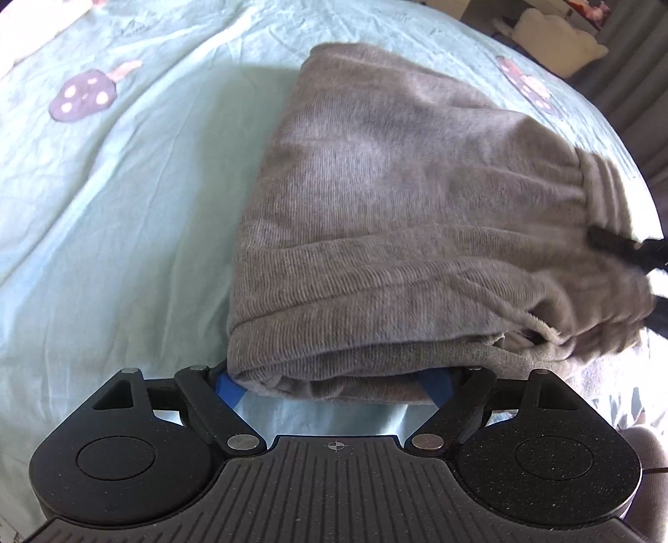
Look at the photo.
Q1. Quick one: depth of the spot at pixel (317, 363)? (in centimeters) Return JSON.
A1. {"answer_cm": 10.7}

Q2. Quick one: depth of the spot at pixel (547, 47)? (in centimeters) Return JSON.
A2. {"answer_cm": 85.2}

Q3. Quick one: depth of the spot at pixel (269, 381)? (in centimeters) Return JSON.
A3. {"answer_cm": 11.2}

